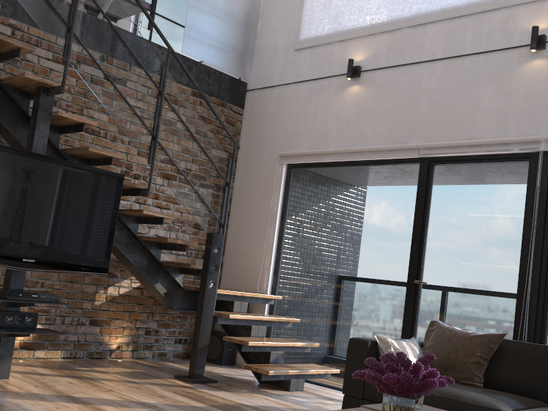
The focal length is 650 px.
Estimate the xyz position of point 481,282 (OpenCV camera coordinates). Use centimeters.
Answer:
(159, 59, 489)

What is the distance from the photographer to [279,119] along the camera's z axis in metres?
6.63

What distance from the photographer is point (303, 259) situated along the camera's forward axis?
20.2 feet

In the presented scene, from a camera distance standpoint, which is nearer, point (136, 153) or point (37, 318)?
point (37, 318)

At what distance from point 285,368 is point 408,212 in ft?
5.40

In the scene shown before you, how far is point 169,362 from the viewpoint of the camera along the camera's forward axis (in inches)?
242

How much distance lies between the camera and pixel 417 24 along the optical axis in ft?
18.4

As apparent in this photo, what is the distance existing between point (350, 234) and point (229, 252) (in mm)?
1532

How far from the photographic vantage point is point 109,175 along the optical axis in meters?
4.78

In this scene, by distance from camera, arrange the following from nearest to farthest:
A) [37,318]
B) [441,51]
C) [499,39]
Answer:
1. [37,318]
2. [499,39]
3. [441,51]

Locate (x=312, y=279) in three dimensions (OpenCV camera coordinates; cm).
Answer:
(36, 70, 605)

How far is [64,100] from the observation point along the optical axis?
18.3 feet

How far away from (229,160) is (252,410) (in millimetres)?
2199

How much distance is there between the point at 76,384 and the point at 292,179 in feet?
9.51

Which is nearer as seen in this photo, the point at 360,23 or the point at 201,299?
the point at 201,299

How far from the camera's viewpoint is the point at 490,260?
488 centimetres

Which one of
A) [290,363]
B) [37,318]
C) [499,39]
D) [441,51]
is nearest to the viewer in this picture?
[37,318]

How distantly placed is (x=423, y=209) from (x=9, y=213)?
3127 millimetres

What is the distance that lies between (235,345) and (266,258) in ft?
3.31

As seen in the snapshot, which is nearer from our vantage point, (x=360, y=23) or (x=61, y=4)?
(x=61, y=4)

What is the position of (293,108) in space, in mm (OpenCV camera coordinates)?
(200, -968, 6520)

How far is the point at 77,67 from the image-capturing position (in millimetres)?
4609

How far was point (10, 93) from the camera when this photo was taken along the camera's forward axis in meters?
4.71
